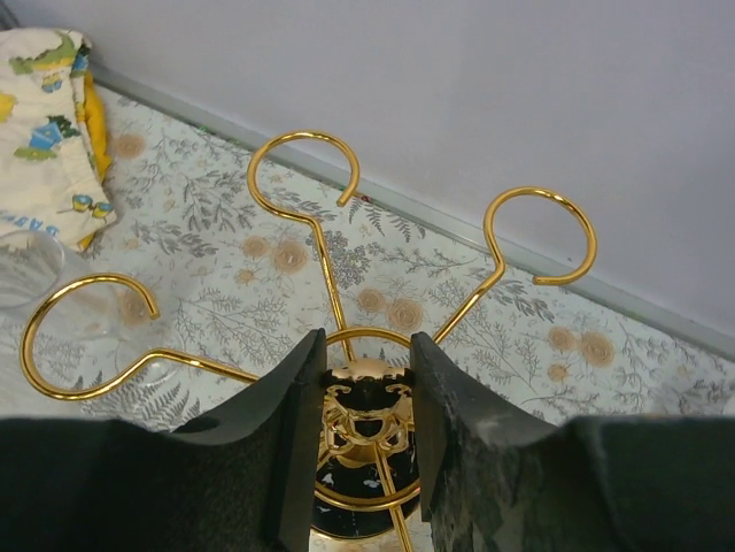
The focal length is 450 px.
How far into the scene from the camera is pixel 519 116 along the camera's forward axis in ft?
1.304

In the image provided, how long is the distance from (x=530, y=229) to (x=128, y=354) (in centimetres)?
46.3

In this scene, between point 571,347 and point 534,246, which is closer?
point 571,347

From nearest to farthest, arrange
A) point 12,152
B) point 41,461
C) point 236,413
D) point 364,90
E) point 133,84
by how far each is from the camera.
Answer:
1. point 41,461
2. point 236,413
3. point 364,90
4. point 12,152
5. point 133,84

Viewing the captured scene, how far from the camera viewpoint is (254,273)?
0.505 meters

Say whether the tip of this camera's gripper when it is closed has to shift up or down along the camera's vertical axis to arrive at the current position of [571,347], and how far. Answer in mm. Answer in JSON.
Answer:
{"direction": "down", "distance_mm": 55}

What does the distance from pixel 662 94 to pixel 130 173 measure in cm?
55.5

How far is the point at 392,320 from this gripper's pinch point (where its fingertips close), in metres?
0.347

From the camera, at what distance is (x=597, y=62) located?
0.326 meters

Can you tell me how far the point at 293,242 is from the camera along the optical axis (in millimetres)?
525

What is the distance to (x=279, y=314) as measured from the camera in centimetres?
48.8

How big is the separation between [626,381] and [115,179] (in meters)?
0.635

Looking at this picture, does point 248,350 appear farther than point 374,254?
No

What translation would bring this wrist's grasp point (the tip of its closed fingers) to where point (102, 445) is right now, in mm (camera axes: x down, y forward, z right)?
(-6, -115, -20)

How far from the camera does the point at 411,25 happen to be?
0.367 meters

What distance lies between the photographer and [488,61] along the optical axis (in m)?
0.365

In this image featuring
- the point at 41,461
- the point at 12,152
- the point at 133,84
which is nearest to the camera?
the point at 41,461

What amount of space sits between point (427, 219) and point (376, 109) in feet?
0.487

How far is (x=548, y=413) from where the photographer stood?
1.526 ft

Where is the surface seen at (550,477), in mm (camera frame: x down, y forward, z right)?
(14, 32, 13)

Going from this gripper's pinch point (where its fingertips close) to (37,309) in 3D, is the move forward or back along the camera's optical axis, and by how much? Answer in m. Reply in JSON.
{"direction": "forward", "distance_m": 0.124}

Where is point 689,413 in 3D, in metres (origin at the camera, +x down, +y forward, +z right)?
(0.141, 0.474, 0.339)

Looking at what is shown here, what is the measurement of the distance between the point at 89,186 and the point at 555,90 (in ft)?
1.578

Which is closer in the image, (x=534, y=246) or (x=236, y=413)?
(x=236, y=413)

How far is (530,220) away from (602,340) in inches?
6.22

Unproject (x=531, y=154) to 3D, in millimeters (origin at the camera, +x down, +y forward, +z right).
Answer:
(-121, 430, 153)

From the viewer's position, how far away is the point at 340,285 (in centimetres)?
50.6
